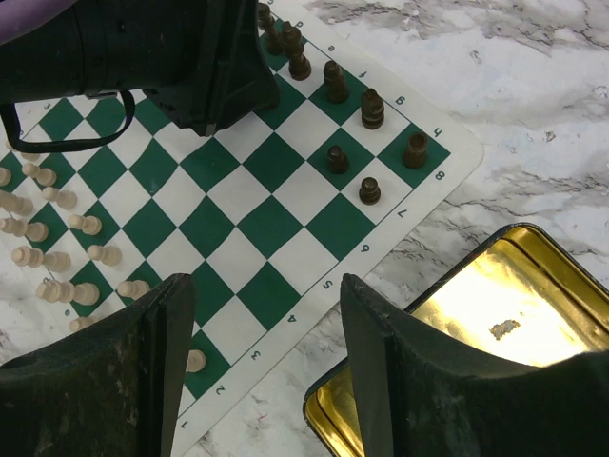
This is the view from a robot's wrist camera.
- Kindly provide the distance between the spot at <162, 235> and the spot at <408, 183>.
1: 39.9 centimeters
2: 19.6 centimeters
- 2
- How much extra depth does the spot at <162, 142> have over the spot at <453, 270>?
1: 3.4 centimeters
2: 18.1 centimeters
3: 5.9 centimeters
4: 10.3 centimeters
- 4
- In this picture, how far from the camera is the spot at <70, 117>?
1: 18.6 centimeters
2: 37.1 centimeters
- 2
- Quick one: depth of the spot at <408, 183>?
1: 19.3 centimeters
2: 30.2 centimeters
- 2
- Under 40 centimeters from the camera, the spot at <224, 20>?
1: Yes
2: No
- 1
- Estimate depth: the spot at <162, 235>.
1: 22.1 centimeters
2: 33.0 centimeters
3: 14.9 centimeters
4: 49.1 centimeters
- 2
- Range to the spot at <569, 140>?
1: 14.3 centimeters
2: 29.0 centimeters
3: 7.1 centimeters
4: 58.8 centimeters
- 2
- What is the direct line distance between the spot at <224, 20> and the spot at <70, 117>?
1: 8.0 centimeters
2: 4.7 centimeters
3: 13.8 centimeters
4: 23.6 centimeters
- 4
